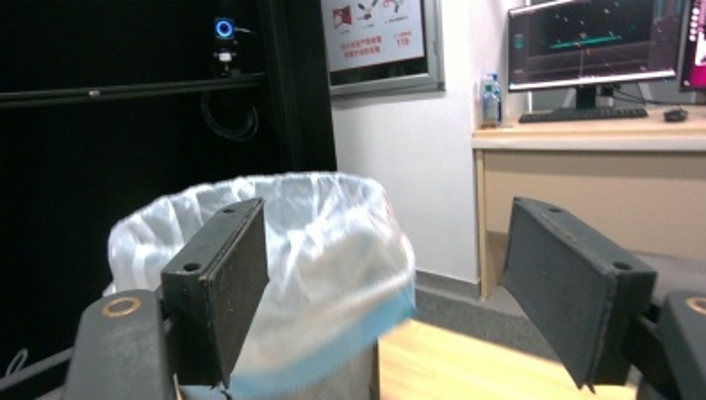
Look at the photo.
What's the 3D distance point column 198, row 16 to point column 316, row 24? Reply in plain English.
Looks like 44 cm.

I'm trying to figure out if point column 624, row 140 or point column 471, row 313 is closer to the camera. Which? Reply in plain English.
Point column 624, row 140 is nearer.

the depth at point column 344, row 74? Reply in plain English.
It's roughly 179 cm from the lens.

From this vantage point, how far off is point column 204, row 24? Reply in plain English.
147 cm, roughly.

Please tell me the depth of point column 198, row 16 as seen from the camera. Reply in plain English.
Maybe 145 cm.

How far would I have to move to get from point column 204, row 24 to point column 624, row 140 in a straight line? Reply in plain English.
Just about 153 cm.

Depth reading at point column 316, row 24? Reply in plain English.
Roughly 152 cm.

